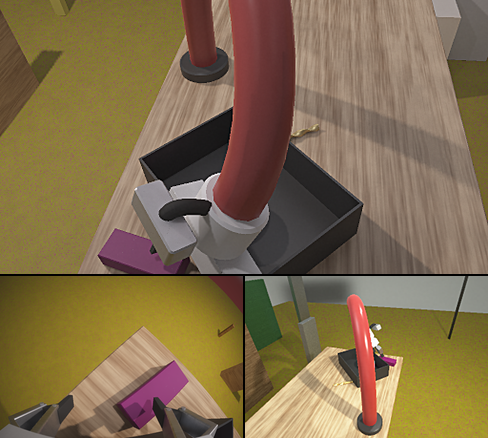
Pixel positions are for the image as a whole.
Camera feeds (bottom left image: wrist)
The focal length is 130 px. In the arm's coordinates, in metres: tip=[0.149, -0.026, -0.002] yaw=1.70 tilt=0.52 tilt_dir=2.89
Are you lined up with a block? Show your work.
Block: at (153, 388)
Where the gripper would land: (109, 403)
Offset right in the image ≈ 0.051 m
Offset up in the image ≈ 0.020 m
Image right, in the arm's axes = (cos(yaw), sin(yaw)) = (cos(1.70), sin(1.70)) = (-0.129, 0.992)
Image up, in the arm's axes = (-sin(yaw), cos(yaw)) = (-0.992, -0.129)
Move = offset right × image right + offset up × image up = 0.051 × (-0.129, 0.992) + 0.020 × (-0.992, -0.129) = (-0.026, 0.048) m
Target = tip + move = (0.149, -0.026) + (-0.026, 0.048) = (0.123, 0.022) m
Distance to move = √((-0.026)² + 0.048²) = 0.055 m
Lined up (within 0.02 m)? 0.055 ≥ 0.02, so no
